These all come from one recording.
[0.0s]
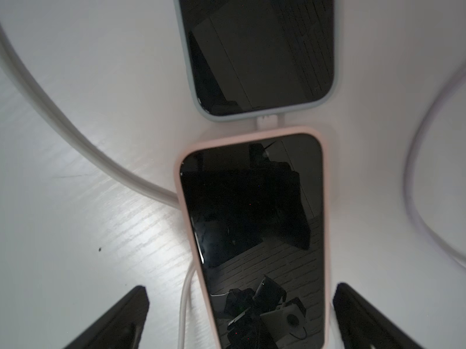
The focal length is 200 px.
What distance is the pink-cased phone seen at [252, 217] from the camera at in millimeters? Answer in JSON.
{"answer_mm": 112}

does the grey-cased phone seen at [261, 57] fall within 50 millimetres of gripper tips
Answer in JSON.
{"answer": false}

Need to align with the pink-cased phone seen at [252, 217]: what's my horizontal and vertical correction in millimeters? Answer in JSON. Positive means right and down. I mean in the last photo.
{"right_mm": 5, "down_mm": -19}

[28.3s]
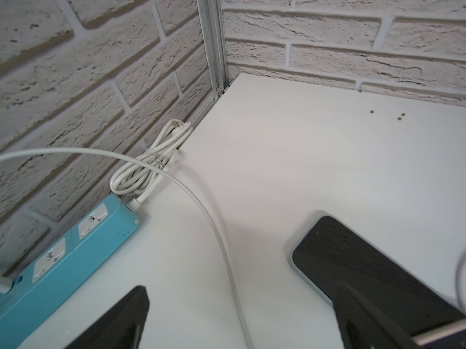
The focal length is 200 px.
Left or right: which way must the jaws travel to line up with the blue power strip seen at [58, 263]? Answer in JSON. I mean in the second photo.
{"answer": "left"}

